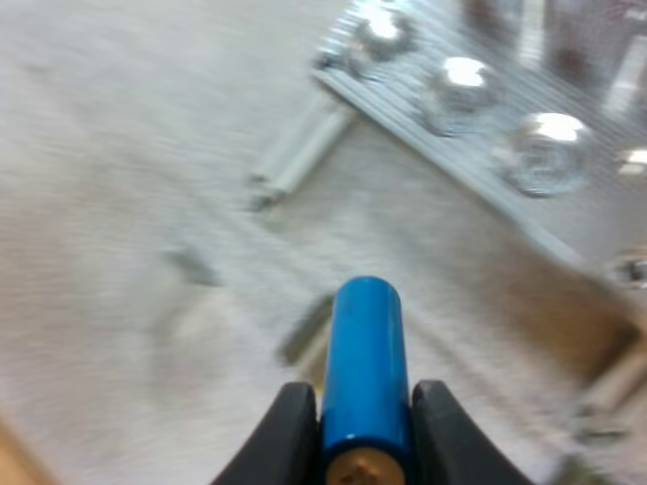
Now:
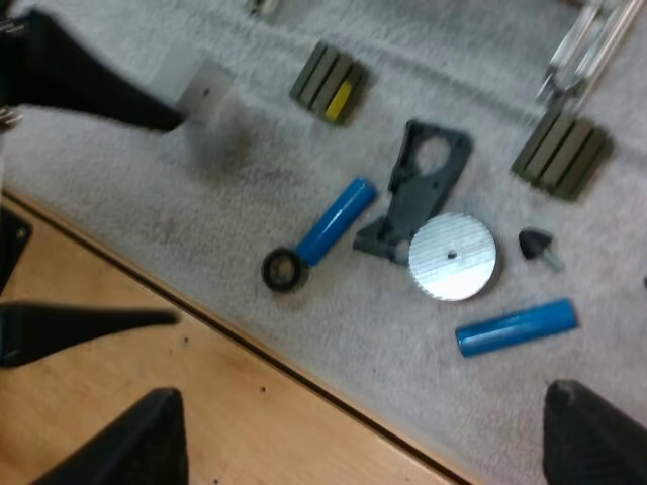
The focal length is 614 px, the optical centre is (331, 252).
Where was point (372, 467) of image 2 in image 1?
out of view
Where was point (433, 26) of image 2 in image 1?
[452, 289]
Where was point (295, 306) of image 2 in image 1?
out of view
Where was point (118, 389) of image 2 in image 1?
out of view
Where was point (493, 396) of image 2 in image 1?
out of view
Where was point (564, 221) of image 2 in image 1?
out of view
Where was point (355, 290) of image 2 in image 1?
out of view
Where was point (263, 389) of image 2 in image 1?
out of view
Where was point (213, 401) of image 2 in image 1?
out of view
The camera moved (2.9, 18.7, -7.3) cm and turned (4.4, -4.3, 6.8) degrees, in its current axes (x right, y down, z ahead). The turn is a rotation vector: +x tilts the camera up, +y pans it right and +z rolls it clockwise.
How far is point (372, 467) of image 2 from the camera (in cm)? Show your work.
Match in image 1: out of view, so can't triangulate
Estimated depth ~ 37.6 cm
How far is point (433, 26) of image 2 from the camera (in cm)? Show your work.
Match in image 1: (452, 289)
Lens distortion: small
With the camera's turn undone = (452, 289) rotated by (-4.4, 4.3, -6.8) degrees = (508, 320)
Shift in y = 320 - 26 = 294 px
Pixels from centre = 320 - 252 = 68 px
Depth = (focal length * move down - pixels from centre * move ahead) / shift = (614 * 18.7 - 68 * (-7.3)) / 294 = (11481.8 - (-496.4)) / 294 = 11978.2 / 294 = 40.7 cm
